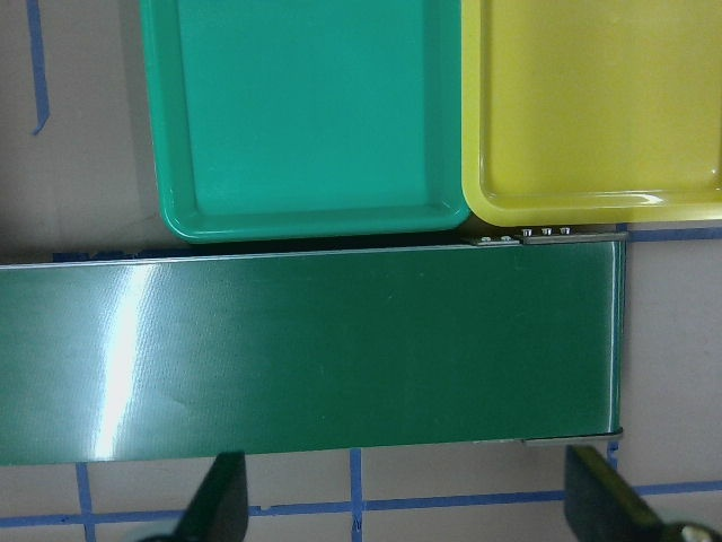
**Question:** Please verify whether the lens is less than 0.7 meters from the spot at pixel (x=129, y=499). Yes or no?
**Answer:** Yes

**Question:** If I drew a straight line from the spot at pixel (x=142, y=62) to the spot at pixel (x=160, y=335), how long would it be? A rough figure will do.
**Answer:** About 0.22 meters

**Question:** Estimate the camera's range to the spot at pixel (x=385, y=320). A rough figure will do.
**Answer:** About 0.38 meters

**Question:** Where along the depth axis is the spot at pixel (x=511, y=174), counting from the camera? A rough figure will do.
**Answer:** About 0.44 meters

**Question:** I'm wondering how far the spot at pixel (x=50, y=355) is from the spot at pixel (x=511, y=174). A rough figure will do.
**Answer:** About 0.38 meters

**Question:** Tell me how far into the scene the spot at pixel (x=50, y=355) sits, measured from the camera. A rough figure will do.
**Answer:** About 0.38 meters

